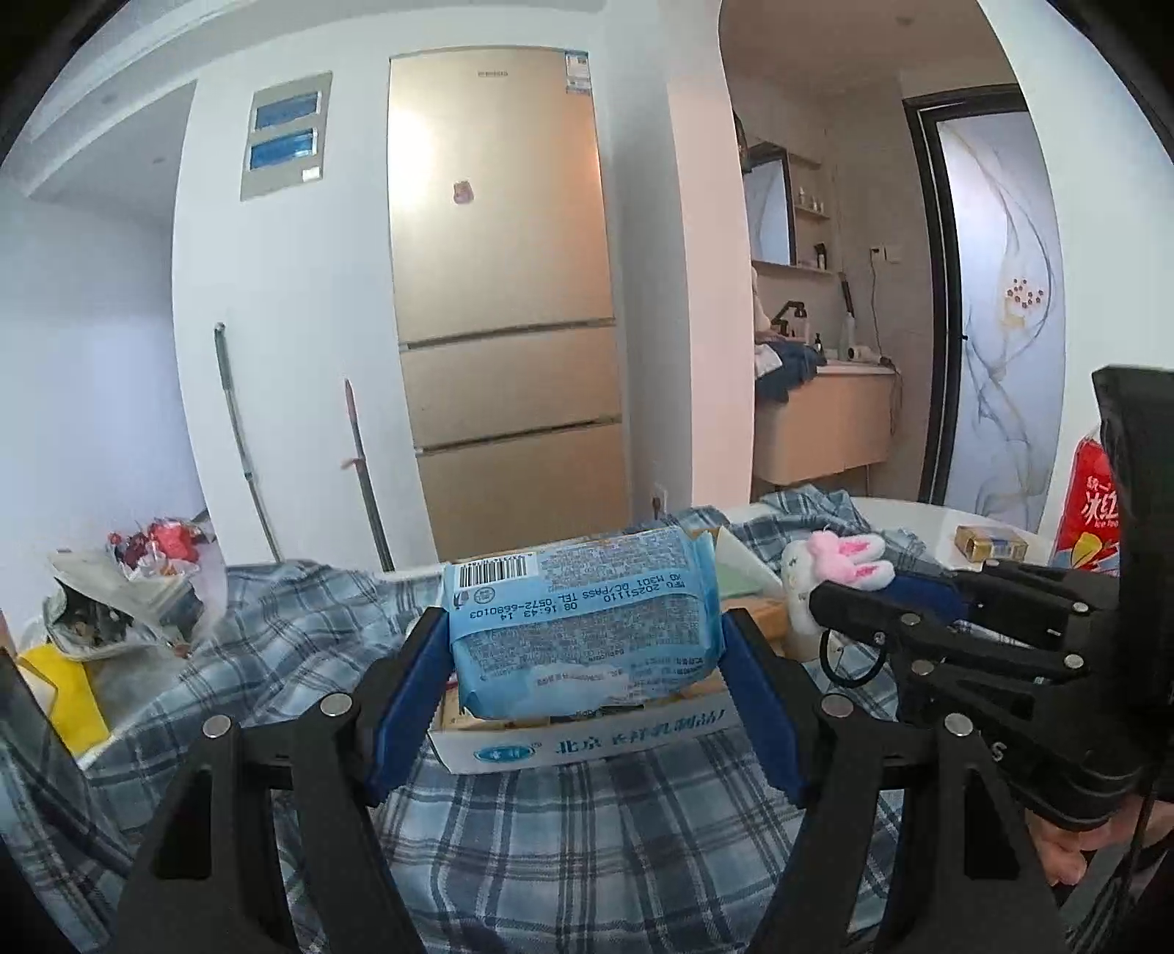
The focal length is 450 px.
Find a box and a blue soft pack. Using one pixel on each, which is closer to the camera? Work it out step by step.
Box: pixel (470, 746), depth ≈ 19.6 cm
Blue soft pack: pixel (617, 621), depth ≈ 11.1 cm
Compare the depths: 11.1 < 19.6
Closer to the camera: blue soft pack
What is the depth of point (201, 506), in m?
2.527
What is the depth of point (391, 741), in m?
0.069
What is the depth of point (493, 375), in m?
1.000
